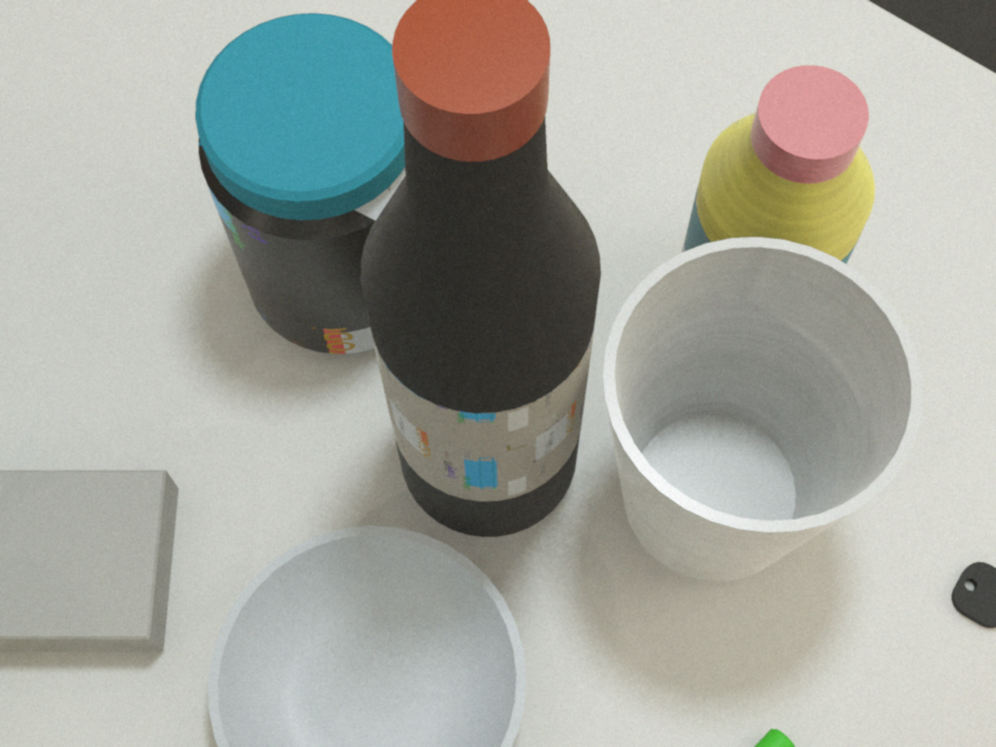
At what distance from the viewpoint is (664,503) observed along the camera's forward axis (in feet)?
1.246

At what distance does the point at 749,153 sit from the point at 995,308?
14.9 centimetres

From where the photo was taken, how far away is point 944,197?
518mm

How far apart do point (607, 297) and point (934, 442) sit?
4.82 inches

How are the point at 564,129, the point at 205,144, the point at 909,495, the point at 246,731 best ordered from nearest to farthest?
the point at 205,144 < the point at 246,731 < the point at 909,495 < the point at 564,129

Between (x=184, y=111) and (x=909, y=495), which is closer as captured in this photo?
(x=909, y=495)

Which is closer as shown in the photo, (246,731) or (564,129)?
(246,731)

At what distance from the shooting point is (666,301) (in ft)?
1.336

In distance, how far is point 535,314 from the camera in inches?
13.07

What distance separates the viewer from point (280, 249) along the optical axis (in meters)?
0.421

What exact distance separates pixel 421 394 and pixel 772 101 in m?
0.125

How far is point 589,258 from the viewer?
0.345 m

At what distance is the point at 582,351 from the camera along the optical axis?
0.365 m

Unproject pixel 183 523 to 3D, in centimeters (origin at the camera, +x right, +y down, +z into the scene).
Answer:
(-10.5, 5.0, 47.4)

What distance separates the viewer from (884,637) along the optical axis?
45.7 cm

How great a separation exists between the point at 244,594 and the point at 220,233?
0.141 meters

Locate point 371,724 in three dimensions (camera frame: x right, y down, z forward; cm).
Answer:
(-3.9, 10.9, 44.4)
